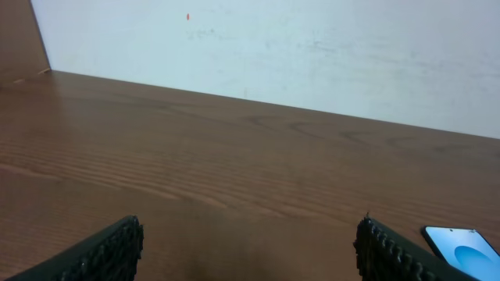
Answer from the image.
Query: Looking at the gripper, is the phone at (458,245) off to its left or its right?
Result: Right
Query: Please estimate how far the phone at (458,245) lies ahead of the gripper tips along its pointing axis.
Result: ~14.7cm
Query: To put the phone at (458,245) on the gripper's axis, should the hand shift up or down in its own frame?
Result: Down
